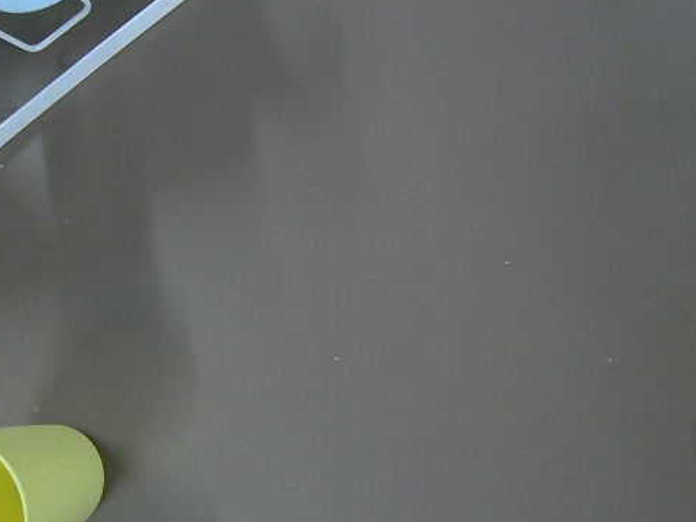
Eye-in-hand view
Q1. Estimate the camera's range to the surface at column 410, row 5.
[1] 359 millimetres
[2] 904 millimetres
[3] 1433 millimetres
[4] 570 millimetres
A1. 1

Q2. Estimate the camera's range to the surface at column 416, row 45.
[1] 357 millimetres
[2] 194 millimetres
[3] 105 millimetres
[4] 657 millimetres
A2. 1

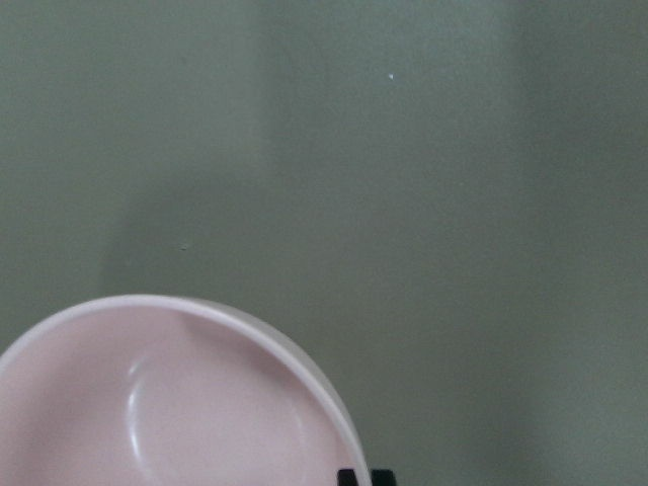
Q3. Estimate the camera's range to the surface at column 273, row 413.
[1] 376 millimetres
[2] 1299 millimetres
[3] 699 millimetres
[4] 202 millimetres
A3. 4

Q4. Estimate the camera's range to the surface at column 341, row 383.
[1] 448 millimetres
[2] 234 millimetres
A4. 2

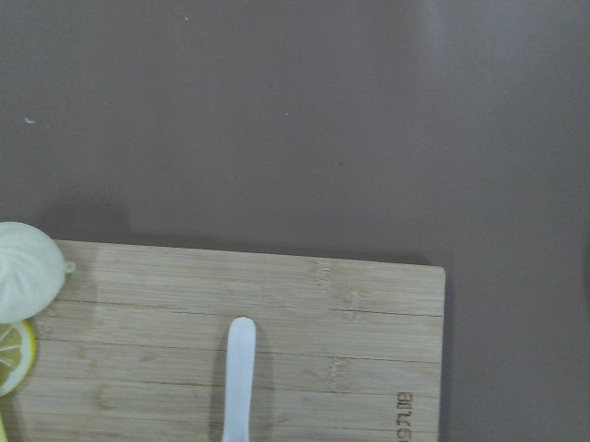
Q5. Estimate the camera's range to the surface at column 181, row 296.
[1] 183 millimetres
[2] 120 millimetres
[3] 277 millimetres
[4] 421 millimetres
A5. 3

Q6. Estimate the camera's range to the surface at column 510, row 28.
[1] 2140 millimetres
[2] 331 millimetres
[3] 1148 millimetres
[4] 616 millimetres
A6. 2

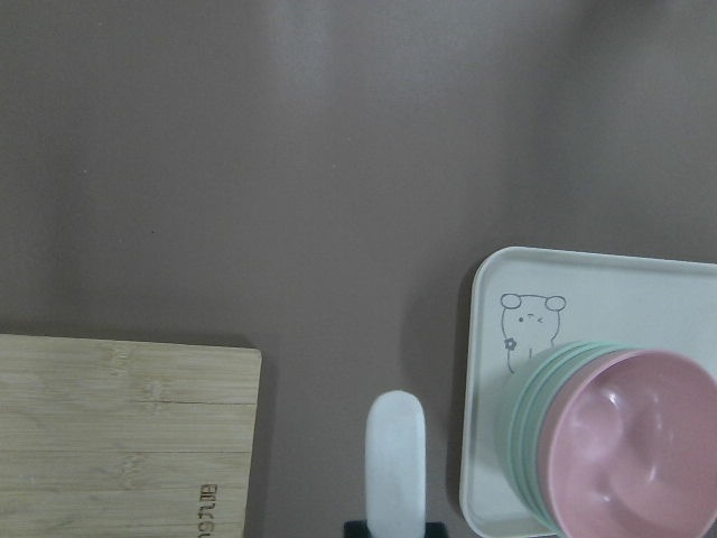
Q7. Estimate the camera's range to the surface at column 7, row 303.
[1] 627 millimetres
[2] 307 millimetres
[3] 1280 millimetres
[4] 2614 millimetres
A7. 2

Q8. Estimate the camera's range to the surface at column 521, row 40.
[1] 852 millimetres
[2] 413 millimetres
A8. 2

